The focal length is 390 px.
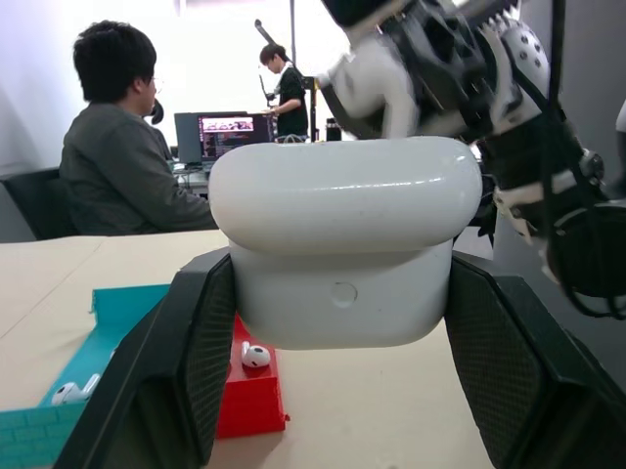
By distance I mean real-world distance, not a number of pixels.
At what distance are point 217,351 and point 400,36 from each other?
5.75 inches

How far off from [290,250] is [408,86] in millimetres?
113

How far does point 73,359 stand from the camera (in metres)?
0.326

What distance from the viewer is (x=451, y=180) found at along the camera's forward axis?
0.073 meters

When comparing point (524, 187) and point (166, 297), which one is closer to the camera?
point (166, 297)

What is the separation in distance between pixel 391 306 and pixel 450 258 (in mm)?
17

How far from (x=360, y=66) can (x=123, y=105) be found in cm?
112.4

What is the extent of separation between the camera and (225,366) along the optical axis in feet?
0.273

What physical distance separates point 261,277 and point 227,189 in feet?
0.072

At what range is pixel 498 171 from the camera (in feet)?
0.908

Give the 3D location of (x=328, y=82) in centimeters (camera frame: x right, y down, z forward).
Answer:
(0.8, -7.3, 18.4)

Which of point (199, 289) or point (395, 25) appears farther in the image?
point (395, 25)

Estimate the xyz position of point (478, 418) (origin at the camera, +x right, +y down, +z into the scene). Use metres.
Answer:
(0.033, 0.036, 0.076)

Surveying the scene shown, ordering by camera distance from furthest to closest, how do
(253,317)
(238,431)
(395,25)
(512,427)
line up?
(238,431) > (395,25) > (253,317) > (512,427)

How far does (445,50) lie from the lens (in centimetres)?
15.6

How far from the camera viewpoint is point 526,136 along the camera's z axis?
248mm

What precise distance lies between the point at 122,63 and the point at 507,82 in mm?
1108

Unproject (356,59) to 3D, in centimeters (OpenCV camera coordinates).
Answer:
(2.0, -7.7, 16.7)

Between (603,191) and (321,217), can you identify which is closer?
(321,217)

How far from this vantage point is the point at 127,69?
106.1cm

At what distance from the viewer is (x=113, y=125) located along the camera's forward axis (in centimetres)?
96.5

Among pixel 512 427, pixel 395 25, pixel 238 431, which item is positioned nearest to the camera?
pixel 512 427

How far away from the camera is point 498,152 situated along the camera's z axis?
10.42 inches
